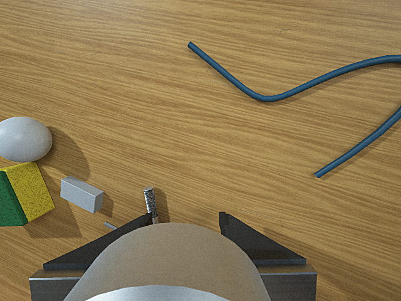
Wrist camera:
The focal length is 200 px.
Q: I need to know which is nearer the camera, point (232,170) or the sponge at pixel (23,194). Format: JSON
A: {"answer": "point (232,170)"}
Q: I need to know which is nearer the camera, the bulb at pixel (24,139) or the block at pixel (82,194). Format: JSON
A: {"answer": "bulb"}
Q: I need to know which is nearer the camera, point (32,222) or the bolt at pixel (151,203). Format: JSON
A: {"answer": "bolt at pixel (151,203)"}
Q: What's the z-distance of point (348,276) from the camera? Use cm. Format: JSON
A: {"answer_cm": 17.0}
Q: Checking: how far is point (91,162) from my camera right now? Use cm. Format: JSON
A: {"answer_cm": 22.1}
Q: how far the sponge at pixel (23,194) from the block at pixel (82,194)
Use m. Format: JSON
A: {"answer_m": 0.072}
